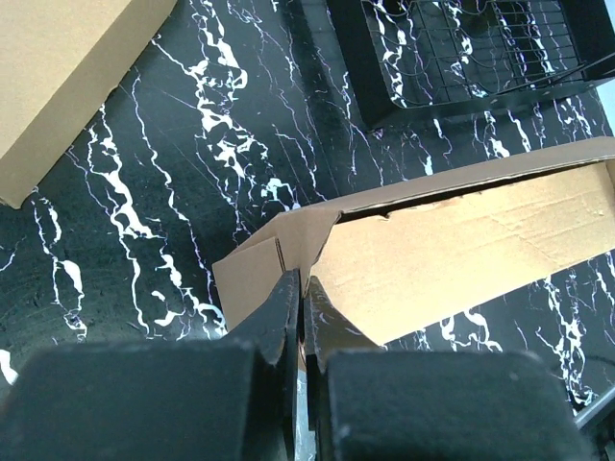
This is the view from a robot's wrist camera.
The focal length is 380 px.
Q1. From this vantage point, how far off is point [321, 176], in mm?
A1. 380 mm

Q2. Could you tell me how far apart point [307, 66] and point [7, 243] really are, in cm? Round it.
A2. 31 cm

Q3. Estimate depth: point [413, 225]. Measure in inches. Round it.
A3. 7 in

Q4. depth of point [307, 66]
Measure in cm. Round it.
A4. 39 cm

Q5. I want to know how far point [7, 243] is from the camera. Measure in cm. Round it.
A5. 27 cm

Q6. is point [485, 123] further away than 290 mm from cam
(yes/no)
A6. yes

